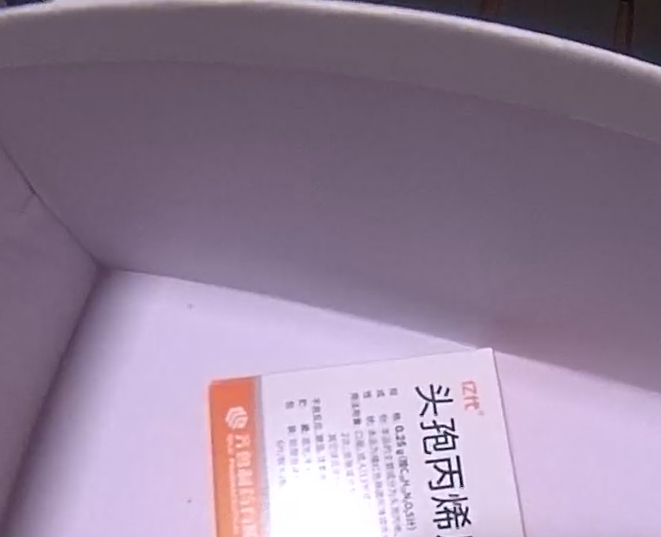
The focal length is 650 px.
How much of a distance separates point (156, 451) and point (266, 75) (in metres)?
0.111

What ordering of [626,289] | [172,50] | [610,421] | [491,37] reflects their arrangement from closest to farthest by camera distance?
1. [491,37]
2. [172,50]
3. [626,289]
4. [610,421]

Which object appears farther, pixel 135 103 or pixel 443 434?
pixel 443 434

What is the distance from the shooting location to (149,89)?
11.9 cm

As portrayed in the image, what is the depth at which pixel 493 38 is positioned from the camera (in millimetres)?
87

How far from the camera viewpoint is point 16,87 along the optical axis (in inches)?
4.91

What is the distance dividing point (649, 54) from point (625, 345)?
0.167m

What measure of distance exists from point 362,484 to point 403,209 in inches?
2.88

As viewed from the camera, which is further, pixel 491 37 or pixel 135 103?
pixel 135 103

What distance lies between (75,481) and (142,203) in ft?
0.270

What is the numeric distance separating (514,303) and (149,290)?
0.108m

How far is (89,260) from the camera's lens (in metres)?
0.194

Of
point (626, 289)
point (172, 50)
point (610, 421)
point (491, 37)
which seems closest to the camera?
point (491, 37)

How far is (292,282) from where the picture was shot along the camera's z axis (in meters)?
0.176

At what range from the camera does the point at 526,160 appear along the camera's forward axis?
10.7cm

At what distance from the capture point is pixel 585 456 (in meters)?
0.158

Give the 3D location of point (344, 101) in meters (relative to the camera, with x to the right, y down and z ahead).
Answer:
(0.002, -0.029, 0.109)

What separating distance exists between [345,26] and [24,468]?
0.498ft

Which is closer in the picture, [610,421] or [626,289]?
[626,289]

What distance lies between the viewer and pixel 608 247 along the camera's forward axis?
0.119m

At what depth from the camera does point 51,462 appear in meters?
0.175

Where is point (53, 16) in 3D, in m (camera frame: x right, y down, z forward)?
(-0.049, -0.049, 0.105)

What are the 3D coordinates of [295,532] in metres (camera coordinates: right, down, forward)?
(-0.009, 0.066, 0.154)
